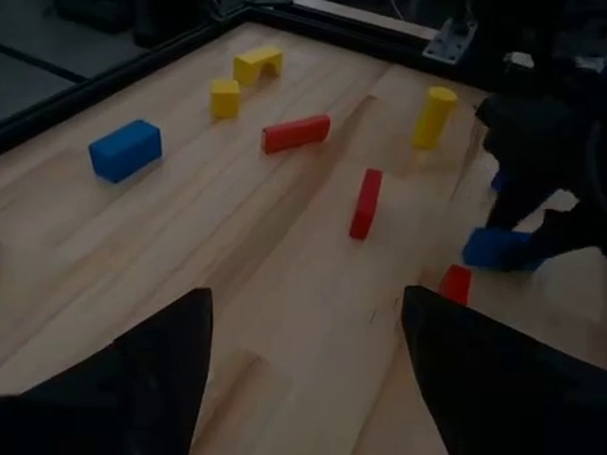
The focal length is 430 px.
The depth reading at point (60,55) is 226.8cm.
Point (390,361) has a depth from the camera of 29.2cm.
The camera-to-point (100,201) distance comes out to 35.9cm.
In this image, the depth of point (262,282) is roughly 32.2cm.
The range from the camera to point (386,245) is 36.9cm.
